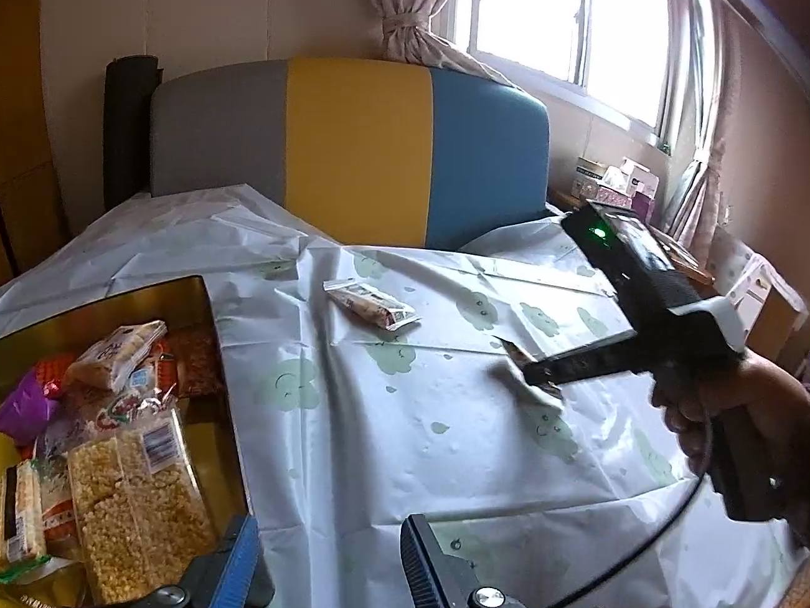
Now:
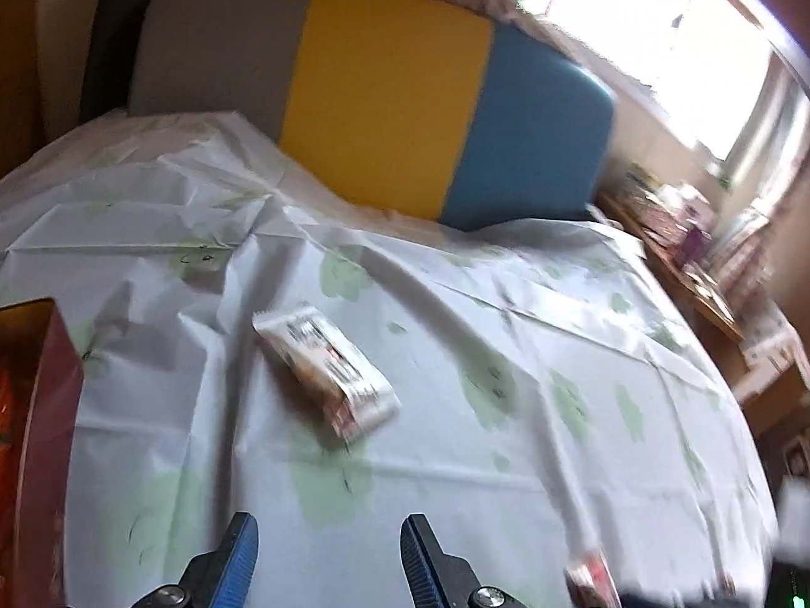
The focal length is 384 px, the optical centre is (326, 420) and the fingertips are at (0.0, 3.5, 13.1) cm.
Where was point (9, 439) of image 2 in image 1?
[171, 356]
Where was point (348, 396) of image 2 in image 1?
[392, 314]
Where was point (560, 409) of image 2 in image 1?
[532, 321]
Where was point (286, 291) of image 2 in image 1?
[337, 274]
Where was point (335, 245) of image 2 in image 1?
[358, 251]
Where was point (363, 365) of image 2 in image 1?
[396, 301]
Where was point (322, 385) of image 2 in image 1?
[375, 310]
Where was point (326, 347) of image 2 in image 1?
[371, 295]
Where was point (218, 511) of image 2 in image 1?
[327, 373]
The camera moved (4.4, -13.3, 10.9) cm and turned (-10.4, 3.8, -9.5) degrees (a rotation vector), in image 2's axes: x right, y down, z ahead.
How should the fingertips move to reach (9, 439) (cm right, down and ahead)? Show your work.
In image 1: (171, 356)
Lens distortion: too large to triangulate
Depth ≈ 15.5 cm
Right of the camera ≈ -17.2 cm
Down from the camera ≈ 1.0 cm
From the fingertips = (right, down, depth) − fingertips = (-17.2, 1.0, 15.5) − (0.0, 3.5, 13.1) = (-17.2, -2.5, 2.4) cm
Is that point where the fingertips would close? no
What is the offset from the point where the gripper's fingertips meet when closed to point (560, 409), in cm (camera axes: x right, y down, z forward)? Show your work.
In image 1: (532, 321)
Lens distortion: too large to triangulate
Depth ≈ 26.1 cm
Right of the camera ≈ 18.4 cm
Down from the camera ≈ -0.9 cm
From the fingertips = (right, down, depth) − fingertips = (18.4, -0.9, 26.1) − (0.0, 3.5, 13.1) = (18.4, -4.4, 13.0) cm
Is that point where the fingertips would close? no
